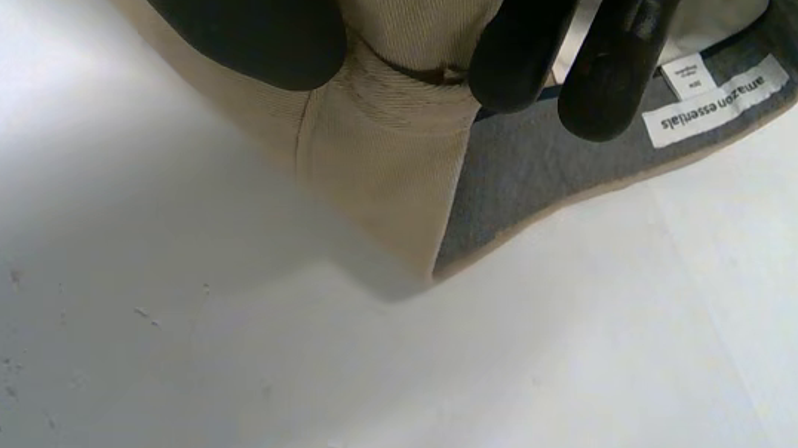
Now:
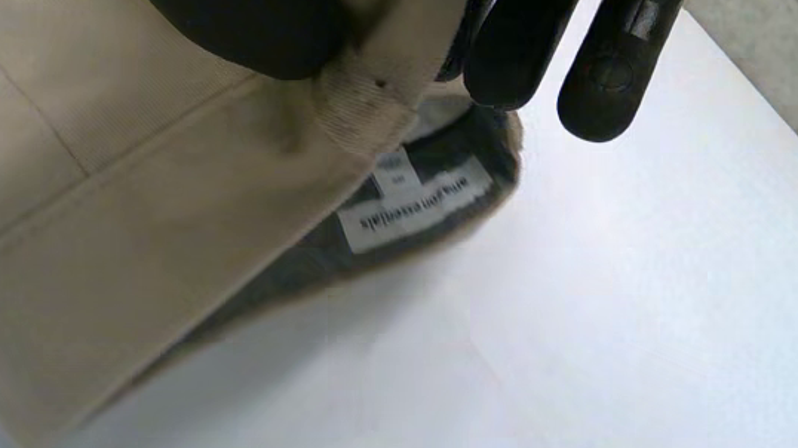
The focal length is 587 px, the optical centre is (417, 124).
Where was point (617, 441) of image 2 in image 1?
[770, 341]
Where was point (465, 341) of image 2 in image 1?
[656, 218]
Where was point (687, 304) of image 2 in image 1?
out of view
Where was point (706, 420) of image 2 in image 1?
out of view
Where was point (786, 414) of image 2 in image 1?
out of view
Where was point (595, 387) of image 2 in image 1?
[759, 293]
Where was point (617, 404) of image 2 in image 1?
[776, 313]
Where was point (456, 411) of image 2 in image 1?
[641, 266]
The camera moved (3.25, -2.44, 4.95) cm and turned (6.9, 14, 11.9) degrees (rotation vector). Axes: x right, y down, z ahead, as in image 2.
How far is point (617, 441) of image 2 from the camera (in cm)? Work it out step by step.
In image 1: (770, 341)
Lens distortion: small
With the camera's turn undone = (770, 341) rotated by (-6.9, -14, -11.9) degrees = (647, 335)
Shift in y = 335 - 441 = -106 px
Pixels from centre = 335 - 124 = 211 px
Depth = (focal length × move down - pixels from centre × move ahead) / shift = (587 × (-2.44) - 211 × 4.95) / (-106) = (-1432.28 - 1044.45) / (-106) = -2476.73 / (-106) = 23.4 cm
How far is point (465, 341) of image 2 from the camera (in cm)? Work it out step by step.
In image 1: (656, 218)
Lens distortion: small
With the camera's turn undone = (656, 218) rotated by (-6.9, -14, -11.9) degrees = (525, 248)
Shift in y = 248 - 341 = -93 px
Pixels from centre = 248 - 124 = 124 px
Depth = (focal length × move down - pixels from centre × move ahead) / shift = (587 × (-2.44) - 124 × 4.95) / (-93) = (-1432.28 - 613.8) / (-93) = -2046.08 / (-93) = 22.0 cm
